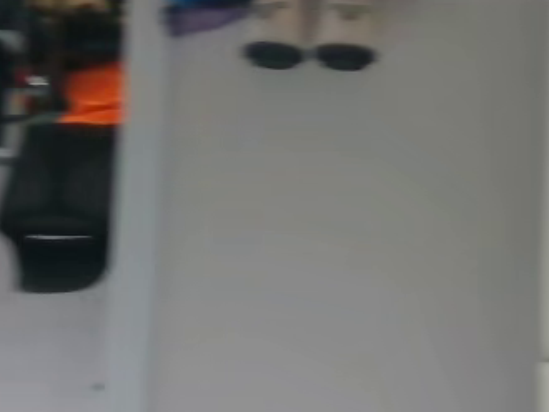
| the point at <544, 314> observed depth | 1.313 meters |
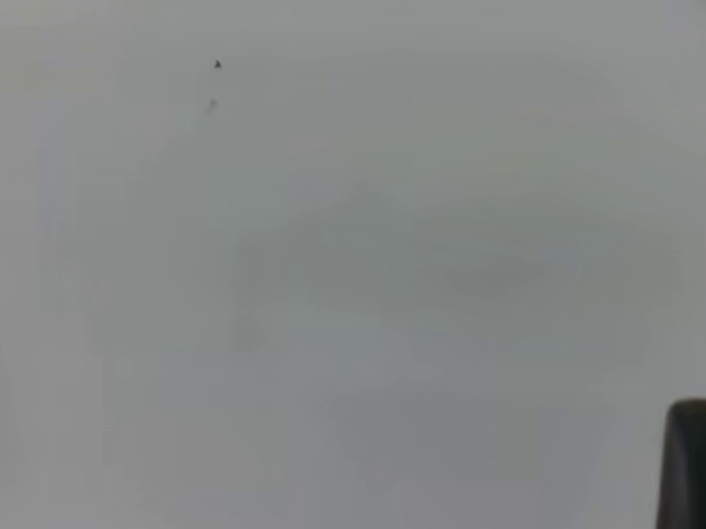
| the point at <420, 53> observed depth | 0.537 meters |
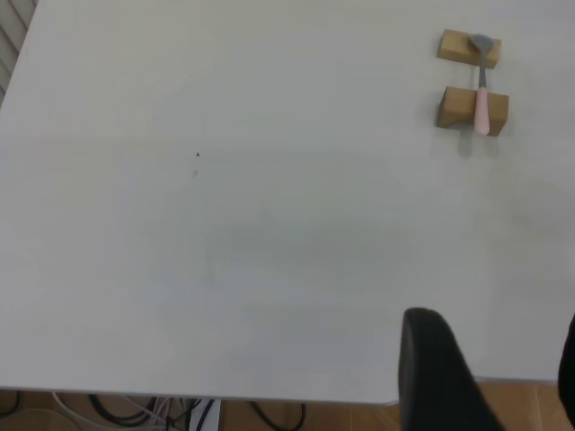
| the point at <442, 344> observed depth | 0.105 meters |
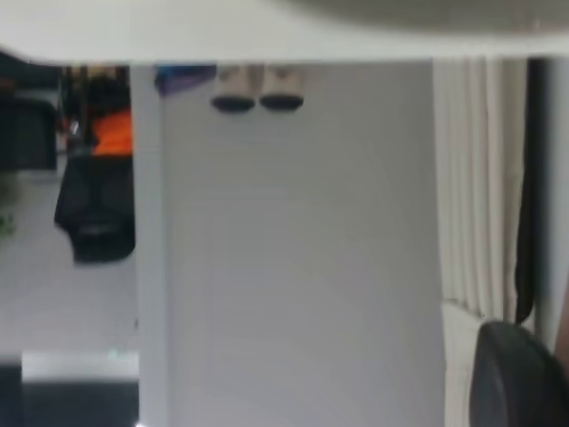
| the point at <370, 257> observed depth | 1.380 meters |
